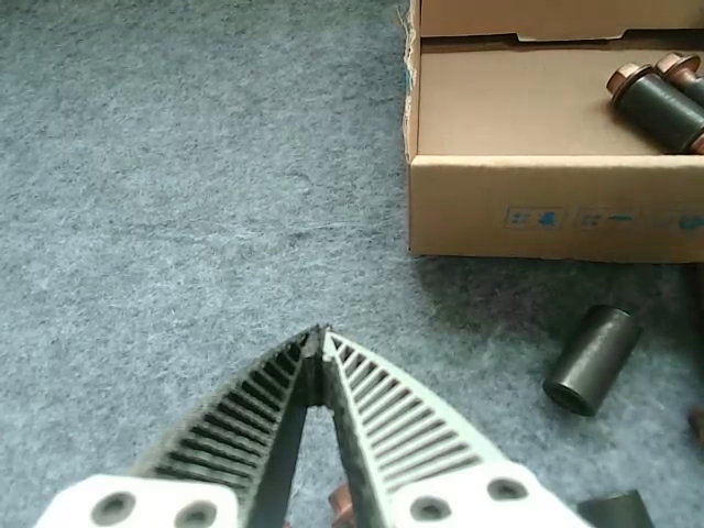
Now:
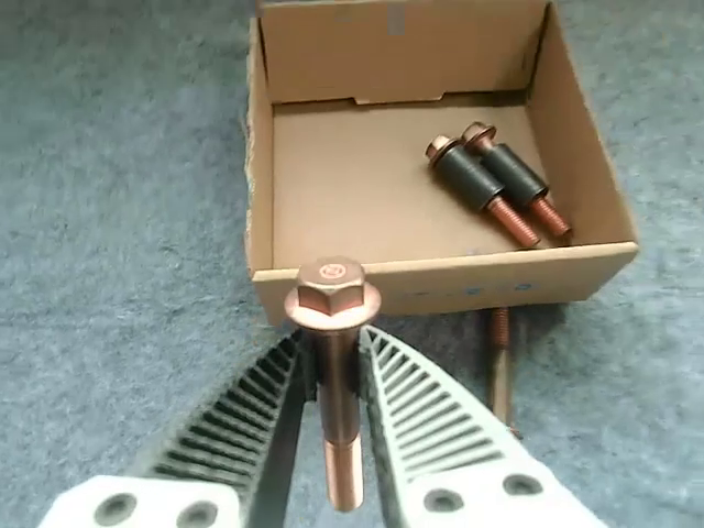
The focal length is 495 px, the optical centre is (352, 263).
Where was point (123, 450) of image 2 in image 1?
[228, 373]
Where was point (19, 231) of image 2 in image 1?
[150, 148]
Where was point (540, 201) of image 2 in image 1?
out of view
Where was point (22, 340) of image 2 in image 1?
[138, 249]
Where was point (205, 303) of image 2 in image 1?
[333, 229]
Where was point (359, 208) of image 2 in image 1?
[518, 144]
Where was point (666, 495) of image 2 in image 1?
out of view
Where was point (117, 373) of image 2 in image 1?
[230, 291]
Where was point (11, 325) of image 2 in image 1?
[128, 233]
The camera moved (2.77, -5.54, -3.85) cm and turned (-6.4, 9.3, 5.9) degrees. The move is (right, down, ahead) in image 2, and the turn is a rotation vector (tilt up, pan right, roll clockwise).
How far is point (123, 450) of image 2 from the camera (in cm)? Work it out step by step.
Match in image 1: (228, 373)
Lens distortion: small
Corrected for the turn = (228, 373) rotated by (6.4, -9.3, -5.9) degrees = (152, 337)
Shift in y = 337 - 450 = -113 px
Pixels from centre = 337 - 263 = 74 px
Depth = (focal length · move down - pixels from centre · move ahead) / shift = (495 · (-5.54) - 74 · (-3.85)) / (-113) = (-2742.3 - (-284.9)) / (-113) = -2457.4 / (-113) = 21.7 cm
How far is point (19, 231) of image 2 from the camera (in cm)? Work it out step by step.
Match in image 1: (150, 148)
Lens distortion: small
Corrected for the turn = (150, 148) rotated by (6.4, -9.3, -5.9) degrees = (24, 103)
Shift in y = 103 - 231 = -128 px
Pixels from centre = 103 - 263 = -160 px
Depth = (focal length · move down - pixels from centre · move ahead) / shift = (495 · (-5.54) - (-160) · (-3.85)) / (-128) = (-2742.3 - 616) / (-128) = -3358.3 / (-128) = 26.2 cm
